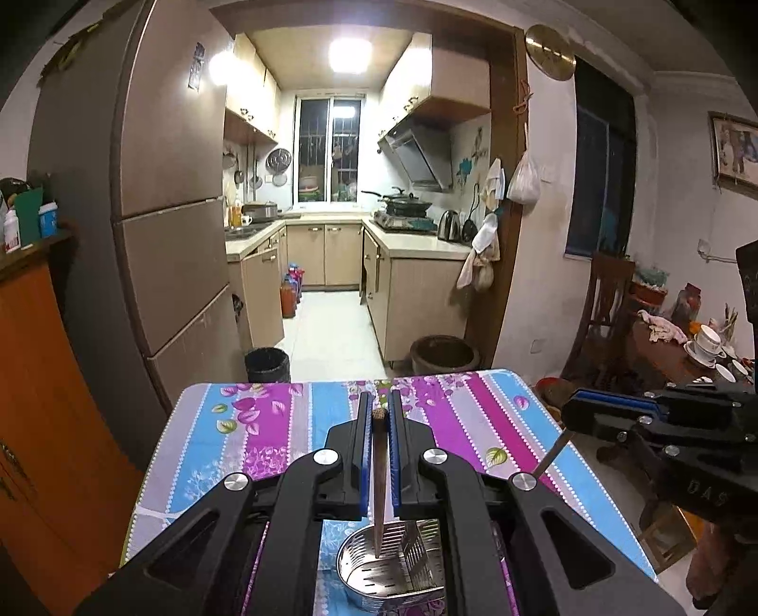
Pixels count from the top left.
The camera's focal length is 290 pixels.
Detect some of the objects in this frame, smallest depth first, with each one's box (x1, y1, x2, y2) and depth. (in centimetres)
- white plastic bag: [506, 126, 541, 206], 110.1 cm
- white plastic bag: [473, 262, 494, 292], 140.7 cm
- wooden chair: [561, 253, 635, 389], 147.9 cm
- black trash bin: [244, 347, 291, 383], 154.8 cm
- black trash bin: [410, 335, 480, 375], 167.6 cm
- electric kettle: [437, 210, 460, 242], 177.4 cm
- range hood: [386, 125, 453, 192], 181.2 cm

